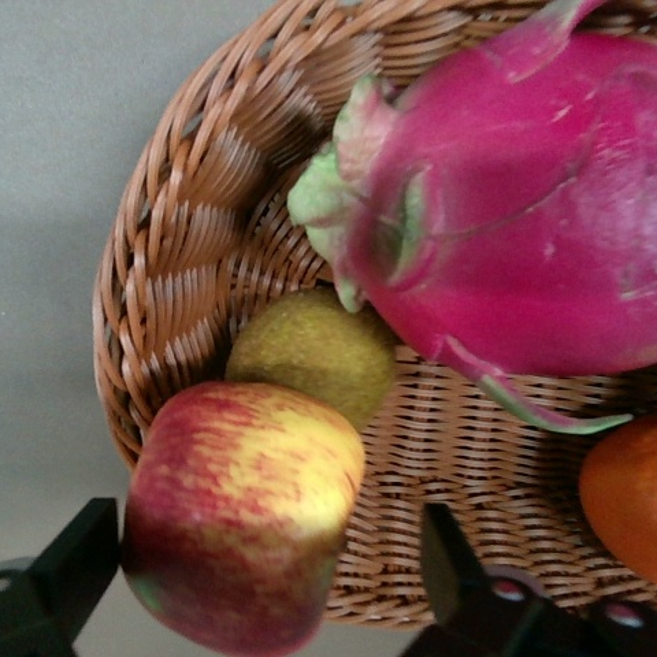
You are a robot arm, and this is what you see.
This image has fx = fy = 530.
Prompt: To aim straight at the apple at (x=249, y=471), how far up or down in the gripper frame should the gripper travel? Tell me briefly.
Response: About 3.3 cm up.

